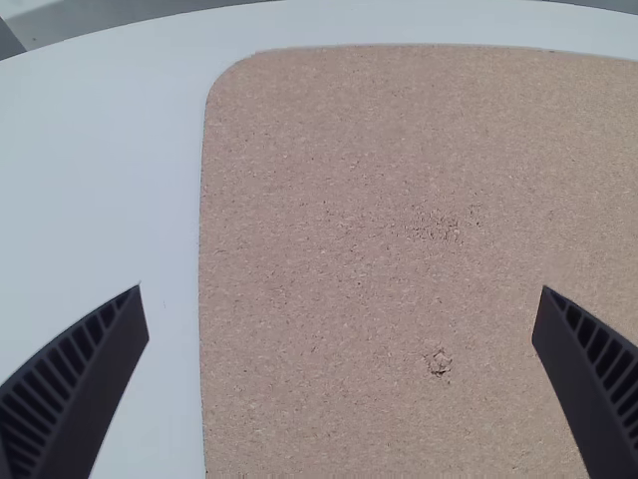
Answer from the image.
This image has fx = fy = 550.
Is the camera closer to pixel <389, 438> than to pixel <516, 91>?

Yep

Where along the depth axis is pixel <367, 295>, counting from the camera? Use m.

0.277 m

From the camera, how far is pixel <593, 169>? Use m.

0.295 m

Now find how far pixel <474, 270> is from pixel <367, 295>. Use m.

0.057 m

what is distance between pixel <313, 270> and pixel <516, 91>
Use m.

0.164 m

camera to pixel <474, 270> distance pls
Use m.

0.280 m

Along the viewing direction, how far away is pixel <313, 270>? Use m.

0.281 m

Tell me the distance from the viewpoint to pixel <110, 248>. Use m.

0.287 m

